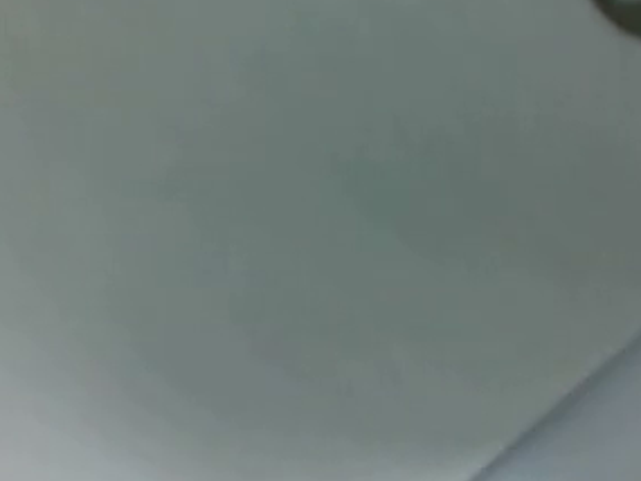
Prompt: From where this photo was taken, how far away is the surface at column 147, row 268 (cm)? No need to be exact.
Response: 14 cm

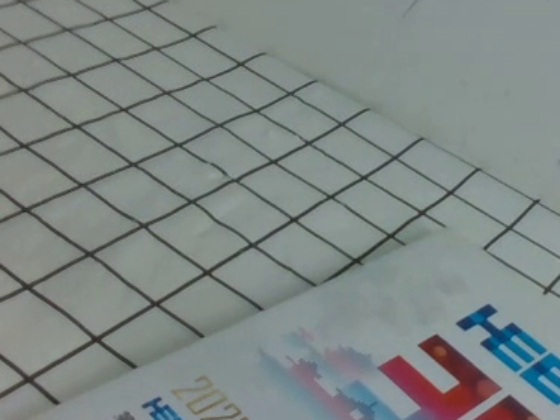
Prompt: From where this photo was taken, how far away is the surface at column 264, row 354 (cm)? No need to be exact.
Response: 44 cm

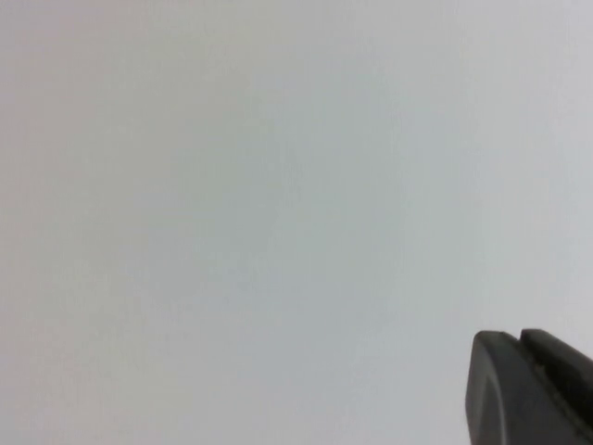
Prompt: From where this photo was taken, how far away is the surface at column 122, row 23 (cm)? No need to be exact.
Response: 38 cm

